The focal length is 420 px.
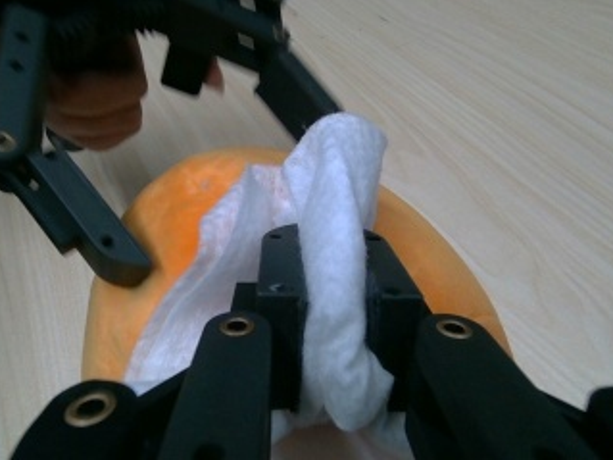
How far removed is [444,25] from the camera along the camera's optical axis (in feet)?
1.16

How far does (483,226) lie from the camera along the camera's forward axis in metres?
0.23

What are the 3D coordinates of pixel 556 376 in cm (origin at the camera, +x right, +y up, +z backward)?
(10.2, -6.0, -17.7)

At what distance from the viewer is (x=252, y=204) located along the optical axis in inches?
4.23

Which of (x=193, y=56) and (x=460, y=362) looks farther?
(x=193, y=56)

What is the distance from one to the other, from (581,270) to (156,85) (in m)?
0.30

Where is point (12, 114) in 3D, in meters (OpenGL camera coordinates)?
(-0.079, 0.031, -0.107)

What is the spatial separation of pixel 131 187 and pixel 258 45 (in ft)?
0.45

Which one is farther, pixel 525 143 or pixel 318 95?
pixel 525 143

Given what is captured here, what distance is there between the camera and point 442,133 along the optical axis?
10.69 inches

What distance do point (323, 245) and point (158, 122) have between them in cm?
24.6

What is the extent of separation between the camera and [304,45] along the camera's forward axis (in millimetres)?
344

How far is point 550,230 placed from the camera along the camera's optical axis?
0.22 meters

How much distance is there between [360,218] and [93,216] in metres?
0.07

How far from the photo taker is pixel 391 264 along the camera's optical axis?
0.09 metres

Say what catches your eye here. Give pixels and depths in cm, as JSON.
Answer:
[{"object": "white wipe", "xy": [333, 287], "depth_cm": 8.0}]

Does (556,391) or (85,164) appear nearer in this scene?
(556,391)

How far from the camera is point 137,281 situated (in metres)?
0.10
